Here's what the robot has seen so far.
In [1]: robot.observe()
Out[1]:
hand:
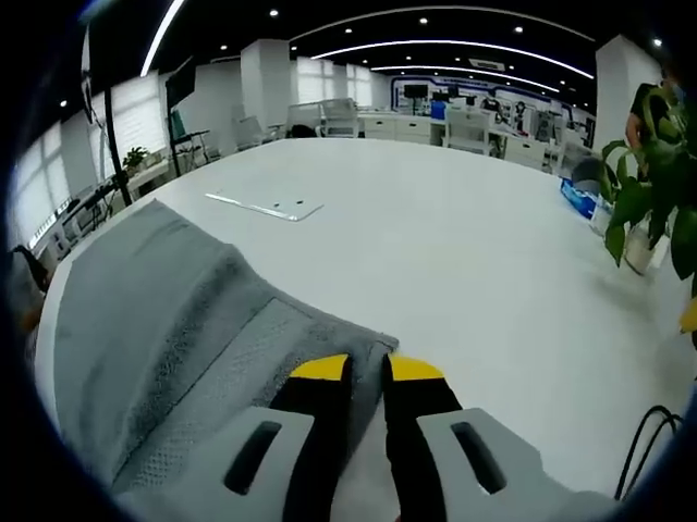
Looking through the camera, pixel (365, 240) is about 0.23 m away.
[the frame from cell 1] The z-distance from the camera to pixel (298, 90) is 4.25 m.
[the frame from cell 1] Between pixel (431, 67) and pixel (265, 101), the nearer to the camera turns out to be pixel (265, 101).
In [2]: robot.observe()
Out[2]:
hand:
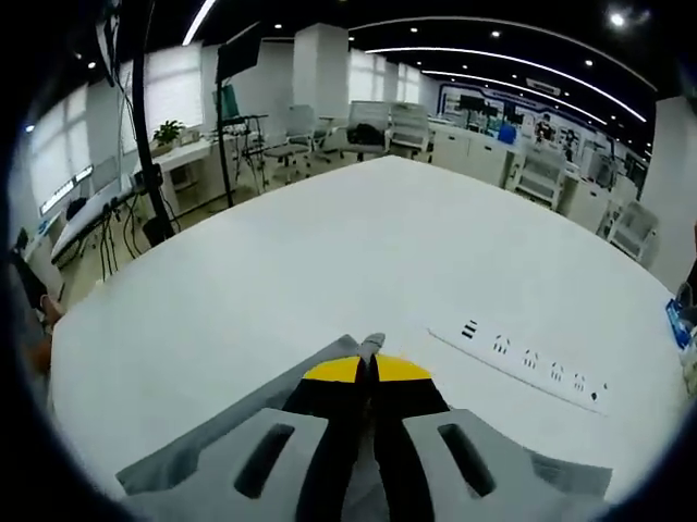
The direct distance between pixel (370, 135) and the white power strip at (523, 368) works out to 2.29 m.
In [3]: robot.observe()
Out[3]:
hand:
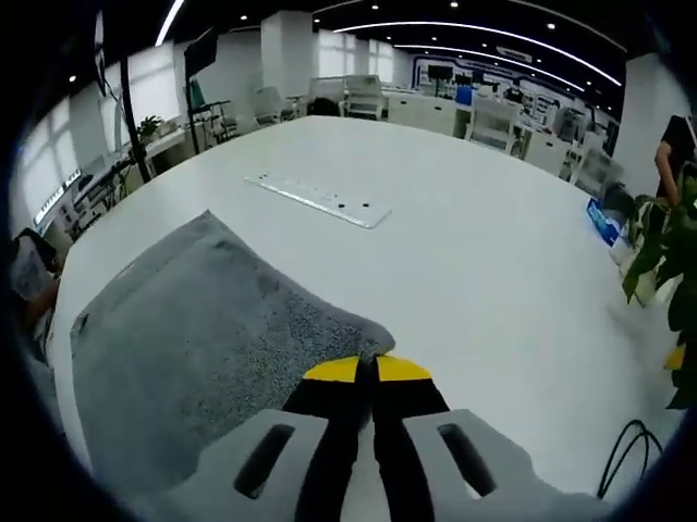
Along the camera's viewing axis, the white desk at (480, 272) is 0.23 m out.
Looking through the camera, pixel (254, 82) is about 3.43 m away.
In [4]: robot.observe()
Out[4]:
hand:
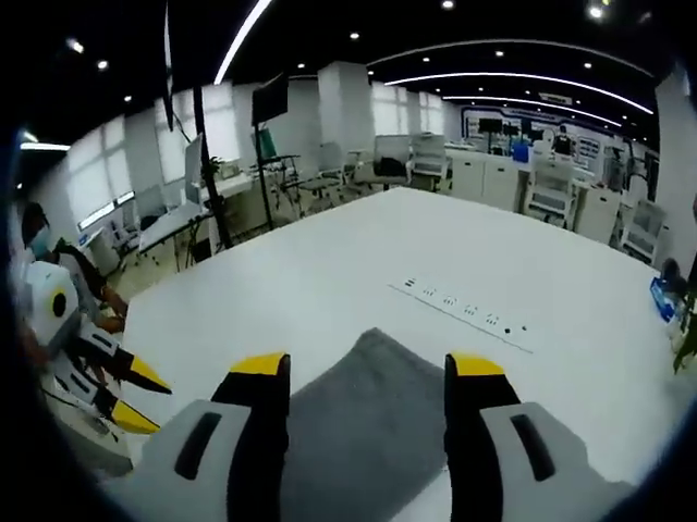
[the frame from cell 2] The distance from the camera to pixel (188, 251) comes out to 0.31 m.
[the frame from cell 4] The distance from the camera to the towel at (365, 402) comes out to 0.23 m.
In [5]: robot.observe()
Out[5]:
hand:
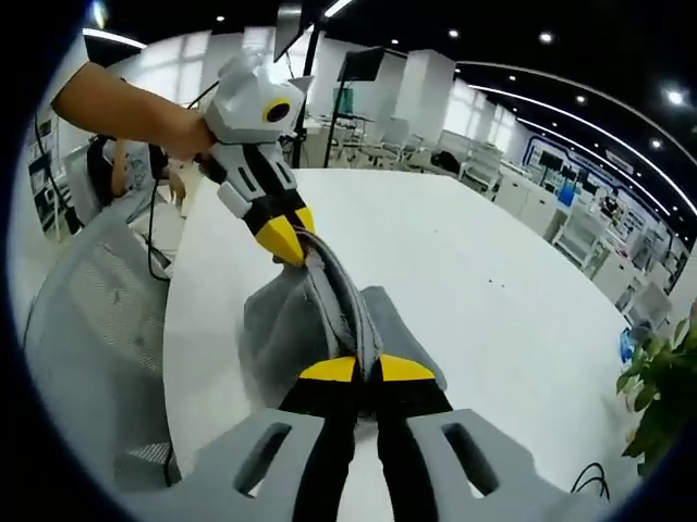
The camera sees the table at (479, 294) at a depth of 0.41 m.
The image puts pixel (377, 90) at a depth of 4.02 m.
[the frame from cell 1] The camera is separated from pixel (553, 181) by 0.46 m.
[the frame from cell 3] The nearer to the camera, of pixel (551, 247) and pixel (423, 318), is pixel (423, 318).
